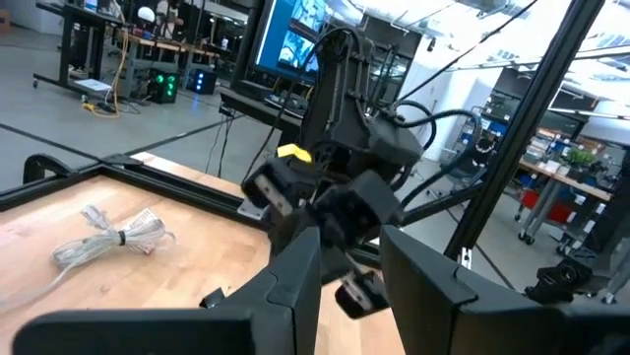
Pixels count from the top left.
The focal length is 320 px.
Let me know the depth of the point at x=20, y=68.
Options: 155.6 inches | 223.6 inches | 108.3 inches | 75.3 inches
155.6 inches
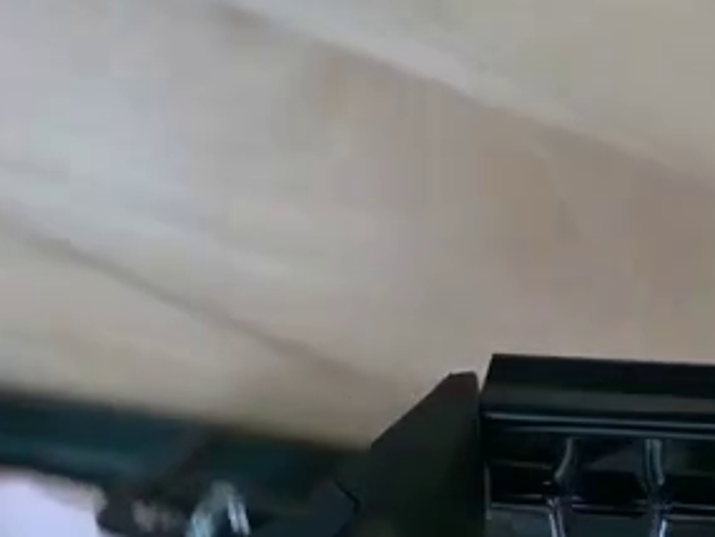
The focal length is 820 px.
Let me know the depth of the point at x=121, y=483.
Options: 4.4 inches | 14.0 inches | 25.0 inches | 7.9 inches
7.9 inches
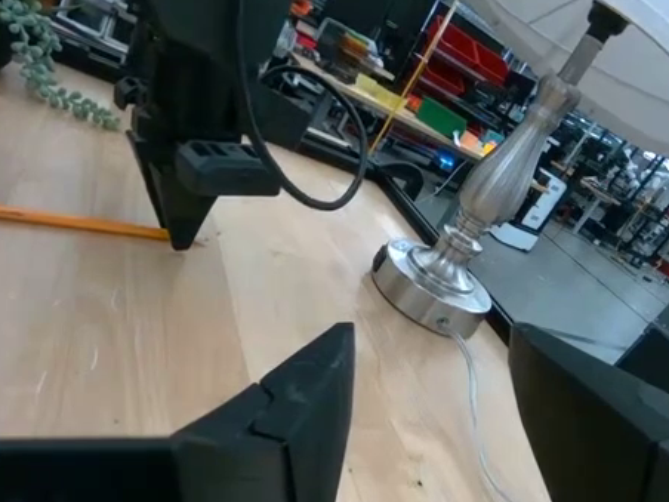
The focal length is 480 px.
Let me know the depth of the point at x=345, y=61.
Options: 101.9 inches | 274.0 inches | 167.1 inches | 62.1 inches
101.9 inches
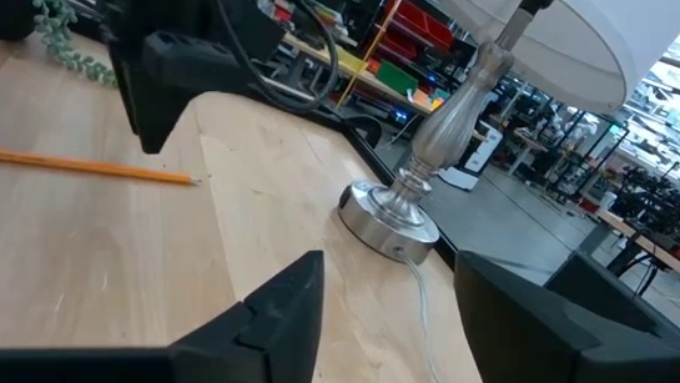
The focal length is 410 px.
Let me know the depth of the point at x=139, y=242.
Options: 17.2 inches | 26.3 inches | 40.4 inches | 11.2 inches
11.2 inches
